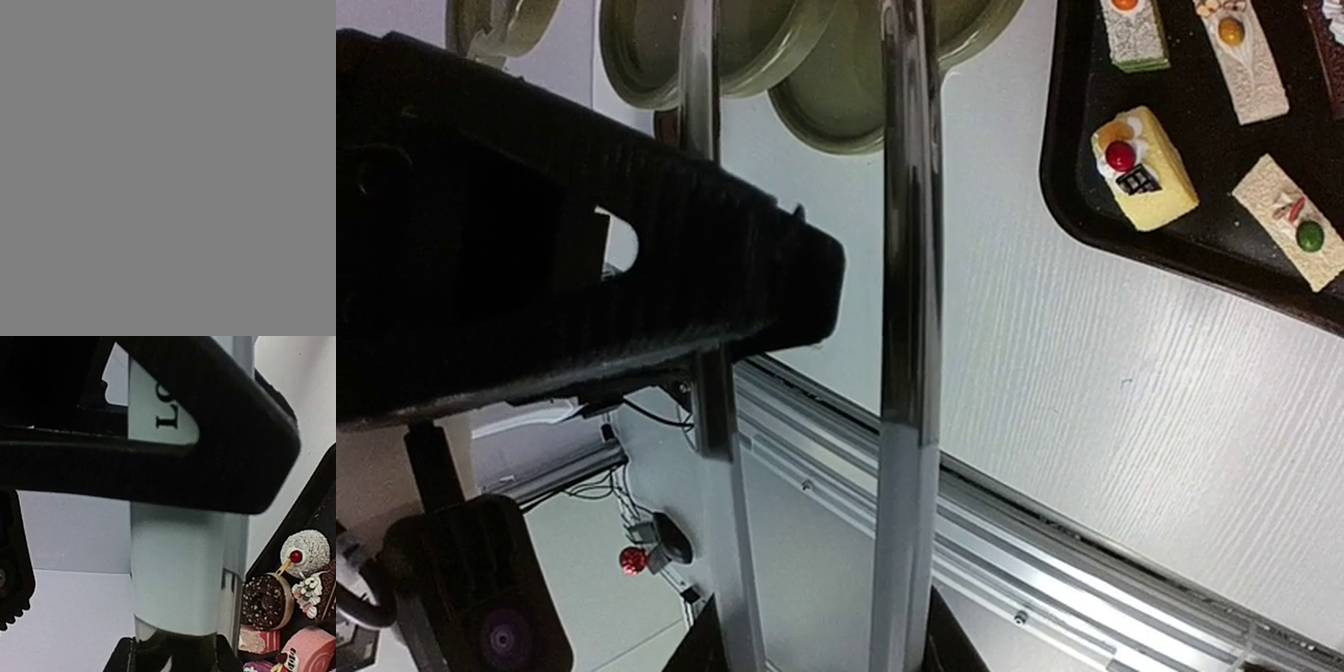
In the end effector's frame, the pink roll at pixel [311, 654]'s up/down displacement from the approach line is 20 cm down.
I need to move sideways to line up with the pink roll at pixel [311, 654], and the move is 13 cm to the right.
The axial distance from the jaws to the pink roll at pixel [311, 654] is 13 cm.
